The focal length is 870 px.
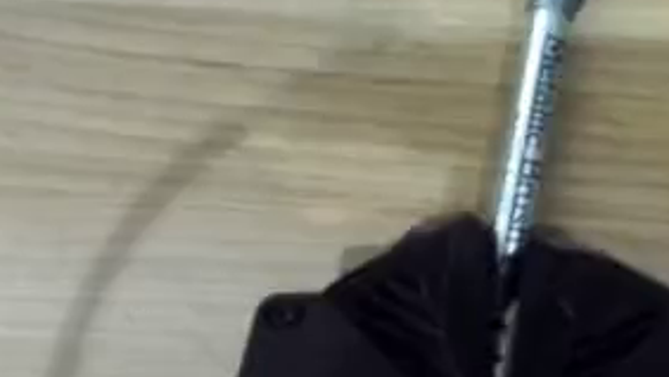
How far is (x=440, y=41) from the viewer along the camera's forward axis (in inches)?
8.37

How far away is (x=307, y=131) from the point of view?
215 millimetres

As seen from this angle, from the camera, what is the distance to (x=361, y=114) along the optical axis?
214mm

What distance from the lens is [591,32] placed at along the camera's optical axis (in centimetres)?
20.9

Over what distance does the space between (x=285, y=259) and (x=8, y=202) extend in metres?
0.07

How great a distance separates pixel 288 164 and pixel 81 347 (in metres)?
0.06

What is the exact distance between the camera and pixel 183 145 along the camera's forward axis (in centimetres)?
21.9

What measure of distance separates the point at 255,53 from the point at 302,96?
0.051 ft

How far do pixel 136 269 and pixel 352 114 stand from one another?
0.06m

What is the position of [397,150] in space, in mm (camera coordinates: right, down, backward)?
(15, -9, -213)

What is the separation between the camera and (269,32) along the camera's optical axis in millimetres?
218

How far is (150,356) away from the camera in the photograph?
0.22 metres

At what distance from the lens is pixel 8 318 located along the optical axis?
0.725 feet

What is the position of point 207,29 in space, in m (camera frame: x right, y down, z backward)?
(-0.030, -0.038, -0.219)
